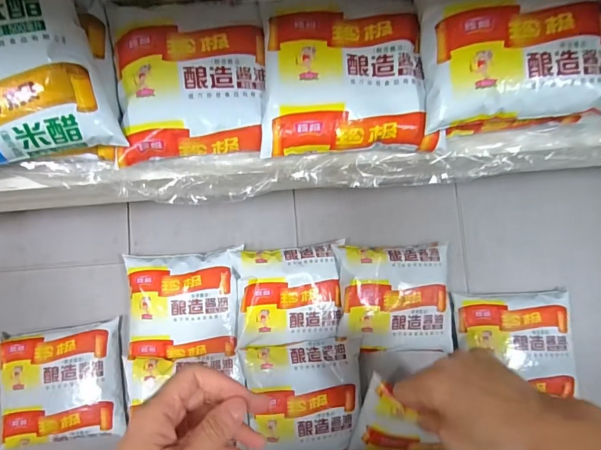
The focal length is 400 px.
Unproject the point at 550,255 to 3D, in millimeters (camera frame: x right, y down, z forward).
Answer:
(304, 39, 520)

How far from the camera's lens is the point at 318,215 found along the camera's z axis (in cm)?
50.4

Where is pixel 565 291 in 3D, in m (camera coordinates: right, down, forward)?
(0.312, 0.081, 0.503)

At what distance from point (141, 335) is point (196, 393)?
0.17 metres

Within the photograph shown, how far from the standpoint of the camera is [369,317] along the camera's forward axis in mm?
451

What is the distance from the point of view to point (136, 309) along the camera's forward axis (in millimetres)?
434

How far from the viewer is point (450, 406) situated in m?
0.31

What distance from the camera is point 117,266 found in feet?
1.52

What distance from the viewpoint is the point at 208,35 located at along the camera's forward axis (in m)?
0.30

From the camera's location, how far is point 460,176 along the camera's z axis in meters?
0.33

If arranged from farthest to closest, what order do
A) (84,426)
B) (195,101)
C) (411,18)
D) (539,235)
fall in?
(539,235), (84,426), (411,18), (195,101)

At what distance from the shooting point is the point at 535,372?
0.47m

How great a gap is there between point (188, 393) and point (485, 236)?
1.327ft

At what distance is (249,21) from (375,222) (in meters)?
0.29

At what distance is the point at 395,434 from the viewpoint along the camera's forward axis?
398mm

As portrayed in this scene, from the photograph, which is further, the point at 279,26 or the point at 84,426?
the point at 84,426

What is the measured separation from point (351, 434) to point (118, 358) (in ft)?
0.91

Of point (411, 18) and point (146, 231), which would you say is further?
point (146, 231)

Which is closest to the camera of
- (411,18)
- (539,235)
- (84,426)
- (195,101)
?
(195,101)

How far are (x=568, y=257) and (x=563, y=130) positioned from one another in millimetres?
256

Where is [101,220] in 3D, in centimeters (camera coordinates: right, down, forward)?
(-24.1, -0.4, 46.6)

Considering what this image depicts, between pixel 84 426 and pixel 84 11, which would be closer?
pixel 84 11

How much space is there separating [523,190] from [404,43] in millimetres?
298
